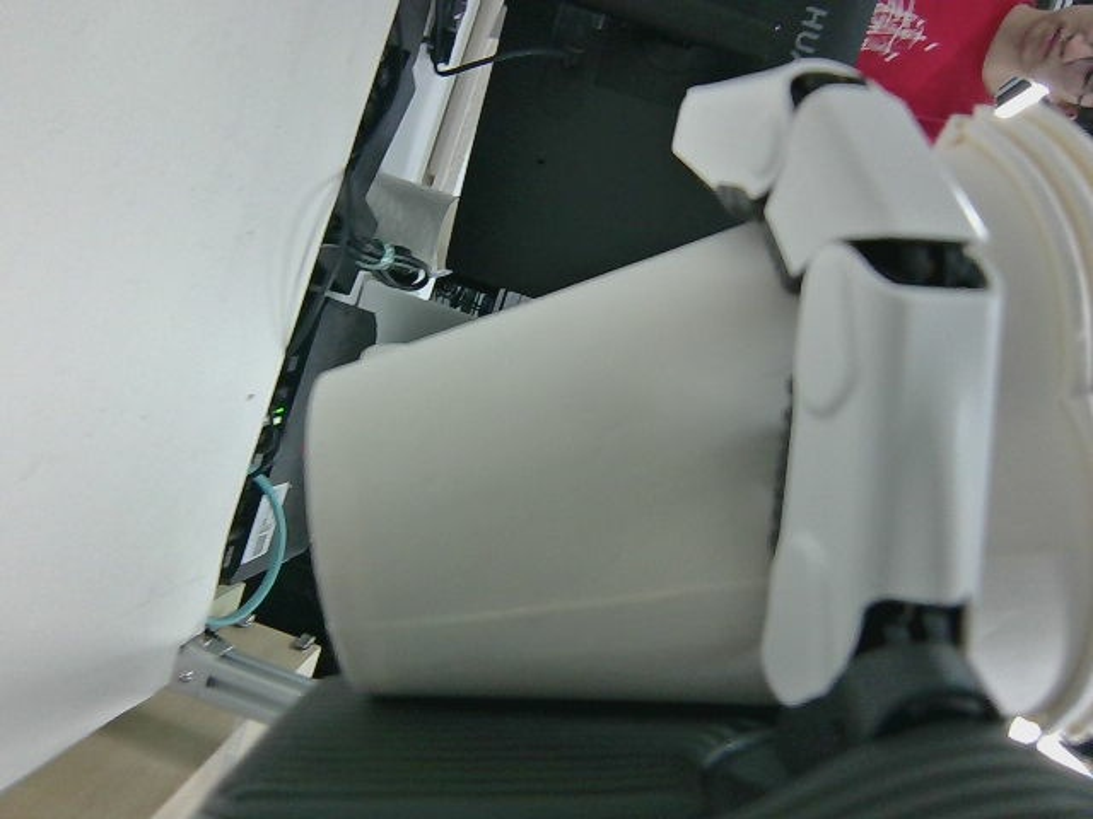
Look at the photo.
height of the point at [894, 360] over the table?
24.3 centimeters

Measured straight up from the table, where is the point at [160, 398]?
0.0 centimeters

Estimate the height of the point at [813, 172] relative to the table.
23.2 centimeters

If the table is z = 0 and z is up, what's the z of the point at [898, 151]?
23.9 centimeters

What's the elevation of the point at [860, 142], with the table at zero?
23.5 centimeters

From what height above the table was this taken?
21.8 centimeters

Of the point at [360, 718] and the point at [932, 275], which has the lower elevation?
the point at [360, 718]

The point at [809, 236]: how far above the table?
23.3 centimeters

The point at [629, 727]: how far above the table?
23.4 centimeters

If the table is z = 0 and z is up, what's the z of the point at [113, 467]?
0.0 centimeters

